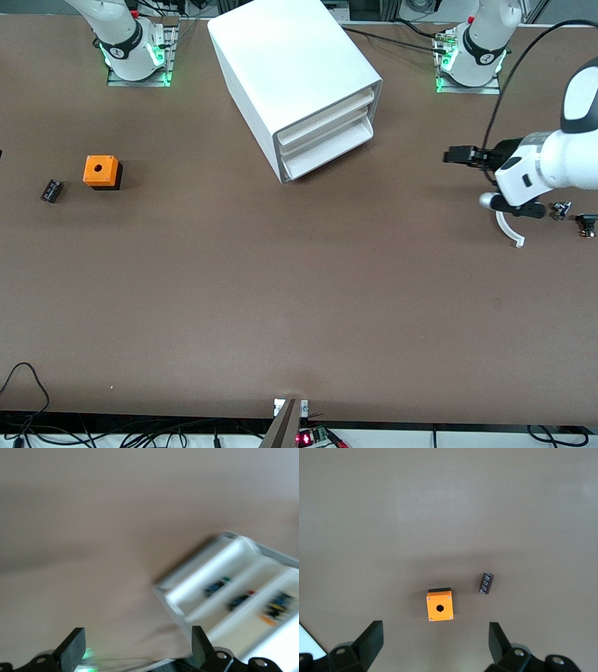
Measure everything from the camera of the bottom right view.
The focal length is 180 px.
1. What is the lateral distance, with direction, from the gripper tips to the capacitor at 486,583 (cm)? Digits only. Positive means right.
12.6
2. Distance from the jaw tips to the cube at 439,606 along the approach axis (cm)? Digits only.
35.7
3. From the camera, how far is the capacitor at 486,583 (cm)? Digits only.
54.6
